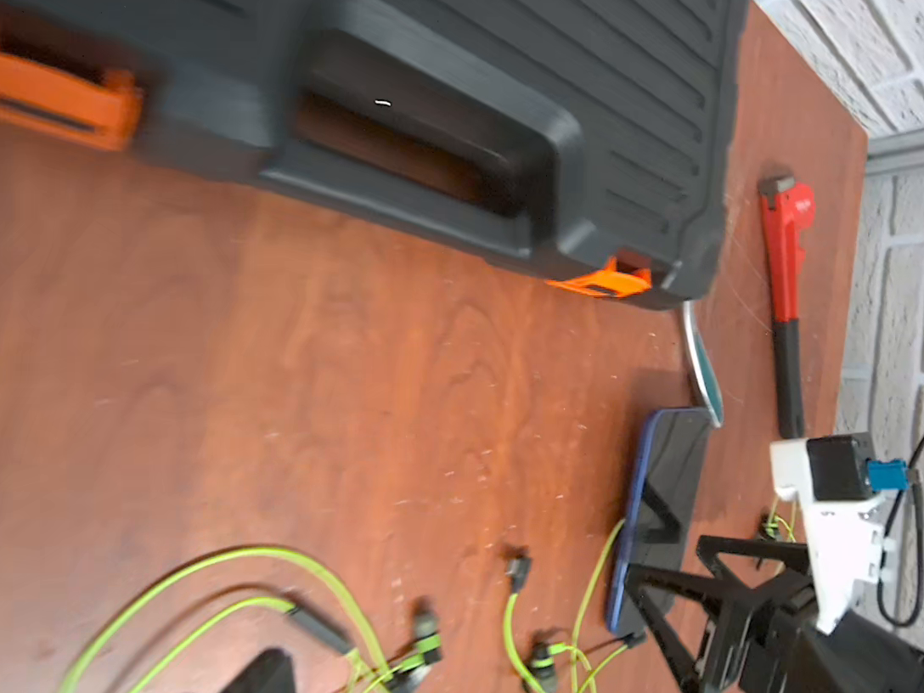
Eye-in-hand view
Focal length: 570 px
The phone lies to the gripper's right.
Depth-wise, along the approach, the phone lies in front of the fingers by 263 millimetres.
